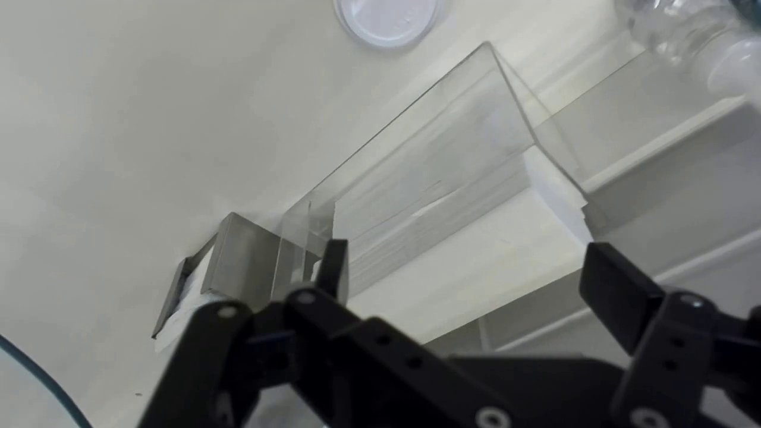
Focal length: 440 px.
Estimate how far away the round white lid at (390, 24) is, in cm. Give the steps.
True size ~ 7.4 cm
Edges: (343, 24), (432, 24)
Apparent size = 432 - 343 = 89 px
Depth = focal length * true size / apparent size = 440 * 7.4 / 89 = 36.6 cm
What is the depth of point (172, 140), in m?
0.46
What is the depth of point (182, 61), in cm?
39.4
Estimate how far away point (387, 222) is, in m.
0.39
